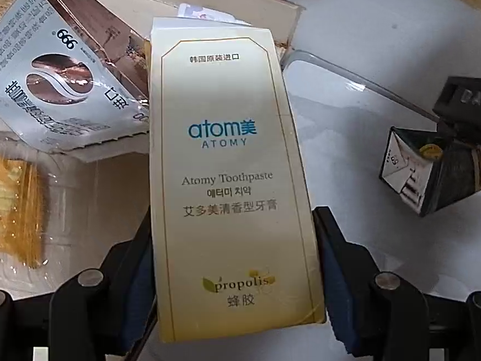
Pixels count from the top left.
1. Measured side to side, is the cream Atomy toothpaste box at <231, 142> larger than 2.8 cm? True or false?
true
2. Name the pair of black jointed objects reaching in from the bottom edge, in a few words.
Gripper fingers
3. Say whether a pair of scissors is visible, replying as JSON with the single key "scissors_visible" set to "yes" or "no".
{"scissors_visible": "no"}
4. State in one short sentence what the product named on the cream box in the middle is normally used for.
It is used for cleaning teeth.
